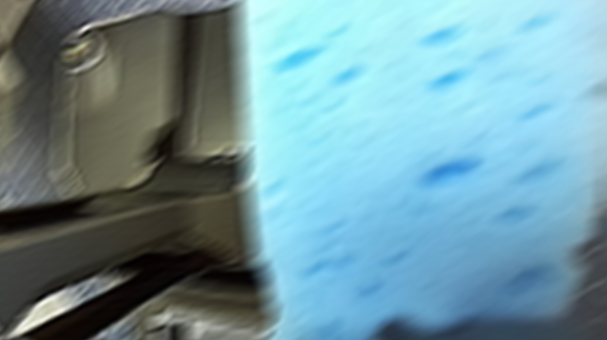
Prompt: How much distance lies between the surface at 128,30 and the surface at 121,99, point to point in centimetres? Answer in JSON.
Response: {"result_cm": 11.4}

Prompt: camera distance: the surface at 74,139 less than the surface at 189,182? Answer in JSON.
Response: {"result": false}

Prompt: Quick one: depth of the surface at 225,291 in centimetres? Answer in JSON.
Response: {"result_cm": 40.3}

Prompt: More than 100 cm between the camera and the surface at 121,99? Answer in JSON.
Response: {"result": false}

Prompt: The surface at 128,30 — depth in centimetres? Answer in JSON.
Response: {"result_cm": 50.8}

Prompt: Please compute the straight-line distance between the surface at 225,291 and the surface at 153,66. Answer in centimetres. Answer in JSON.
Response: {"result_cm": 35.2}

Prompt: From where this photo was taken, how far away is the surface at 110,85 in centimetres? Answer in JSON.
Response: {"result_cm": 51.0}

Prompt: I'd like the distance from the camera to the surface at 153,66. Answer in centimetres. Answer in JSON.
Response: {"result_cm": 48.7}

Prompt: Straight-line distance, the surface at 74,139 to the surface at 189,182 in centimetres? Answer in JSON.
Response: {"result_cm": 30.7}

